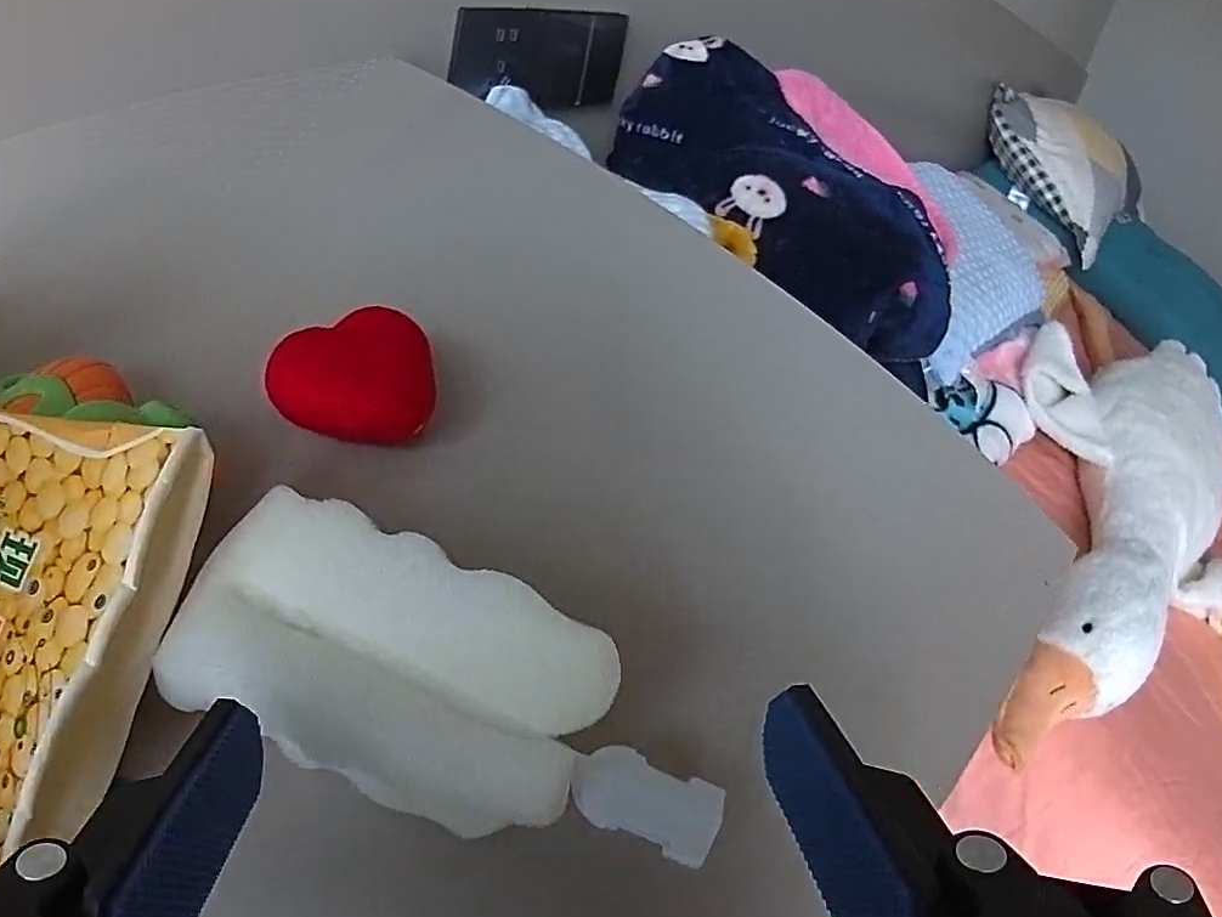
For a person standing where the camera is and facing the same way, which hand, left or right, is farther from the red heart? -> right
Would the test x < width / 2 evaluate to true for the red heart? -> yes
